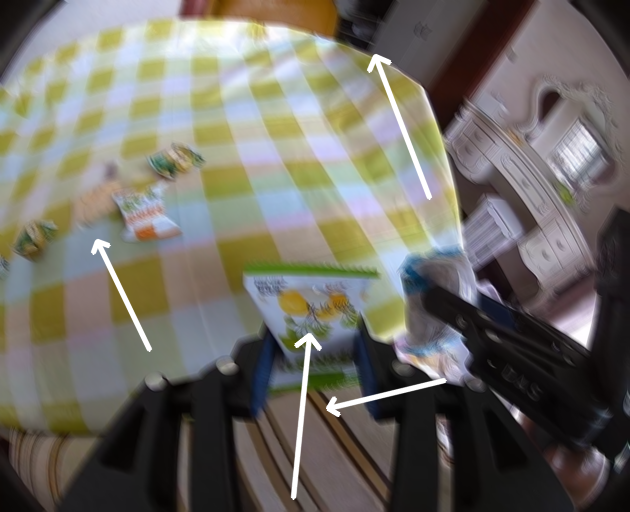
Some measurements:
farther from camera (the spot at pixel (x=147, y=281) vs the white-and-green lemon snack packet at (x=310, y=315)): the spot at pixel (x=147, y=281)
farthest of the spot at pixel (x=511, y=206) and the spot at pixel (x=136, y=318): the spot at pixel (x=511, y=206)
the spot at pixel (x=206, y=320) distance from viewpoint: 179 millimeters
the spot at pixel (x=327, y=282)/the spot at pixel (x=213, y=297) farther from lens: the spot at pixel (x=213, y=297)
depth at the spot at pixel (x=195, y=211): 225 millimeters
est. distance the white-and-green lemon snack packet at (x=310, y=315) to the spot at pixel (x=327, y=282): 15 millimeters
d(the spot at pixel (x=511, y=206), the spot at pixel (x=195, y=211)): 1545 millimeters
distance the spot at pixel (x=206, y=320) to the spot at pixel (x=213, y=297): 21 millimeters
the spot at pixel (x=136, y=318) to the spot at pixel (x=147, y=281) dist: 35 millimeters
